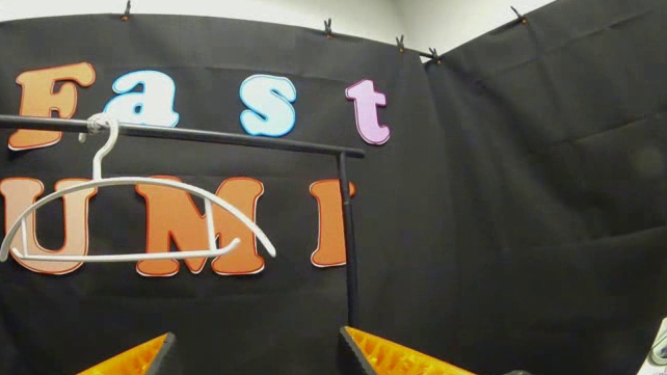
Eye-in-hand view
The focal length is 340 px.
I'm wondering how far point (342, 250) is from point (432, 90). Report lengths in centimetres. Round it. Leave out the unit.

94

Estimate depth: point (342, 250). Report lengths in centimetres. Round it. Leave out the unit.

110

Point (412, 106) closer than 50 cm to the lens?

no

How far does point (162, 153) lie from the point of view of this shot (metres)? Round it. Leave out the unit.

0.88

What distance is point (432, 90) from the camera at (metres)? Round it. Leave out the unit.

1.46

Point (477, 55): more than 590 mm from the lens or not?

yes

